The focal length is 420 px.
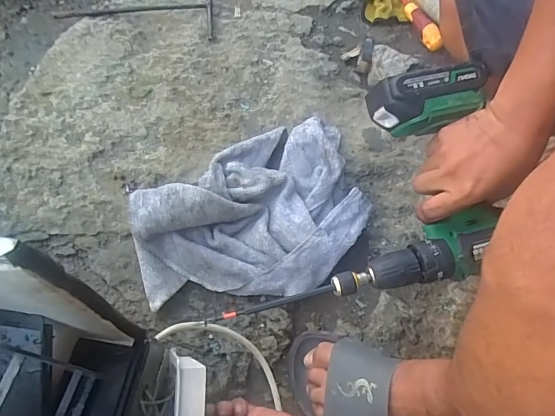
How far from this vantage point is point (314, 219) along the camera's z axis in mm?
595

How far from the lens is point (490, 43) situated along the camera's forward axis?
0.43m

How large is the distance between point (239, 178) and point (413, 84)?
0.25 meters

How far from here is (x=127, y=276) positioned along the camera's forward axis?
57.3cm

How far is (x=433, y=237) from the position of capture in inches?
17.27

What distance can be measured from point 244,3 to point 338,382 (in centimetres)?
70.1

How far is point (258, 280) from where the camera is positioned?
55.2 centimetres

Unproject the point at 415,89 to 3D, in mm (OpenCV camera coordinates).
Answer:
(140, -119, 421)

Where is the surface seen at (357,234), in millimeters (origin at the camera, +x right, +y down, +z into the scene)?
(111, 37, 577)

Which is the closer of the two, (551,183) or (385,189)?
(551,183)

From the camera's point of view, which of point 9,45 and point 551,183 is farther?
point 9,45

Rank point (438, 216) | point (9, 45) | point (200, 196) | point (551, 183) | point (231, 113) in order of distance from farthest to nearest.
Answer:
point (9, 45) > point (231, 113) > point (200, 196) > point (438, 216) > point (551, 183)

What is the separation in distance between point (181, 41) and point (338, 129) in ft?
1.14

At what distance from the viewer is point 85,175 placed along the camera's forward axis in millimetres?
641

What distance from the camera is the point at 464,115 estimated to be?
430 mm

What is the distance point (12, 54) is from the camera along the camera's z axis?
3.380 feet

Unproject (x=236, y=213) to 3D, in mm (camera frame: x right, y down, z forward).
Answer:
(-55, 7, 558)

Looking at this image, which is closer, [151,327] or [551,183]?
[551,183]

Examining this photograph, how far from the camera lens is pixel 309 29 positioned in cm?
80.1

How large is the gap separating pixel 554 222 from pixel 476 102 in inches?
12.50

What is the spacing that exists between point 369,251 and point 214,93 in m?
0.37

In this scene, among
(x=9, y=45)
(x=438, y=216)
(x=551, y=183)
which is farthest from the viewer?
(x=9, y=45)

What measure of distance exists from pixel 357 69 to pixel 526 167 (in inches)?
16.95
